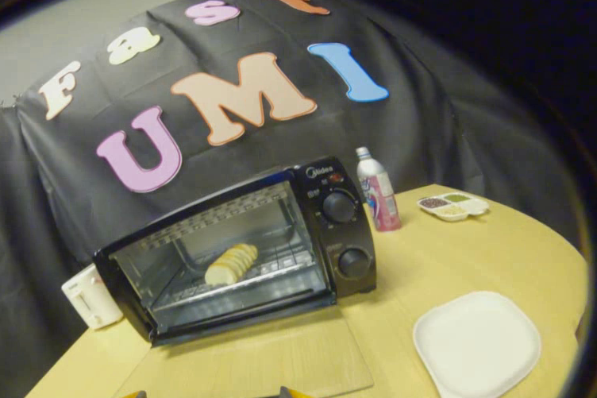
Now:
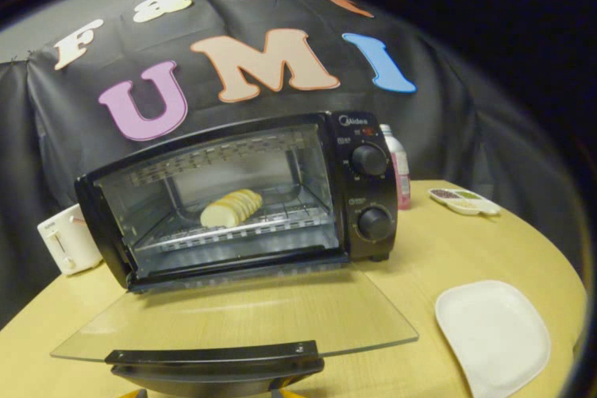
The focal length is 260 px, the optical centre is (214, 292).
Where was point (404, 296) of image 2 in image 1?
[388, 324]
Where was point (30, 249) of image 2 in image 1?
[57, 306]
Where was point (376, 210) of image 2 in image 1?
[353, 251]
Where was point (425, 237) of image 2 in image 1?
[413, 256]
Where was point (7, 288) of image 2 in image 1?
[38, 340]
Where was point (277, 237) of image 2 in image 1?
[276, 282]
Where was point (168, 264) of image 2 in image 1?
[184, 318]
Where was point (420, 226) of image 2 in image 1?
[408, 244]
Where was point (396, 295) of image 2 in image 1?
[380, 325]
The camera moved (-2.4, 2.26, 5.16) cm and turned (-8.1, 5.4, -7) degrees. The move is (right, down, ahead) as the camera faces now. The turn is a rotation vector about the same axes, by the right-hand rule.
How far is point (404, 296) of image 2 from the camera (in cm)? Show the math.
Same point in image 1: (388, 324)
Lens distortion: too large to triangulate
Depth ≈ 21.6 cm
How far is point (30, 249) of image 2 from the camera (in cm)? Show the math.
Same point in image 1: (57, 306)
Lens distortion: too large to triangulate
Depth ≈ 73.5 cm
